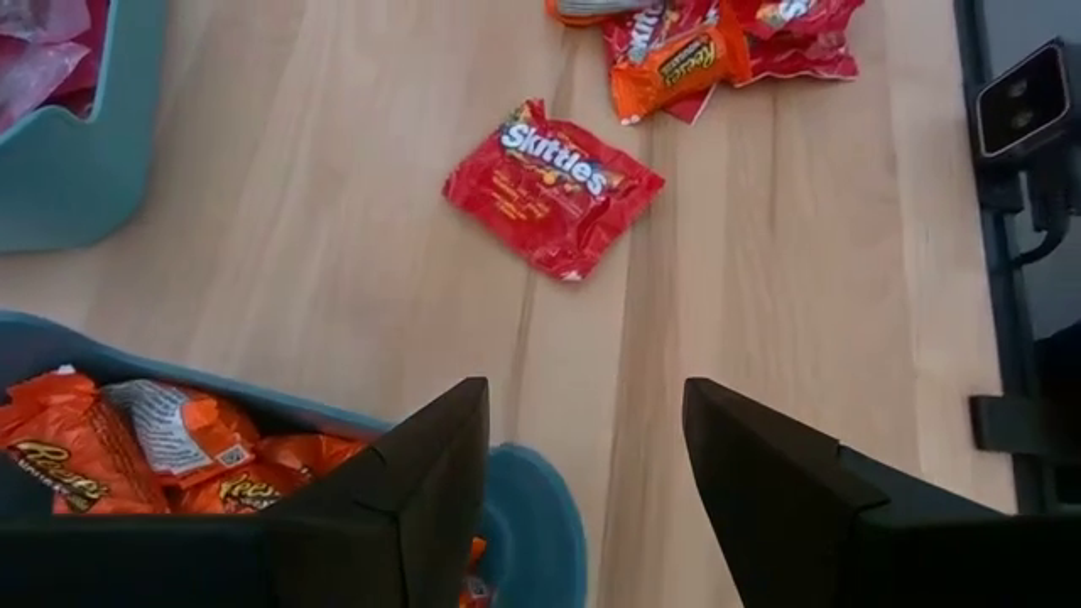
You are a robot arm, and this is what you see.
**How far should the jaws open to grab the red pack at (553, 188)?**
0.082 m

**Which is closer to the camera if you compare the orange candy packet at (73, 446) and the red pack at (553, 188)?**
the orange candy packet

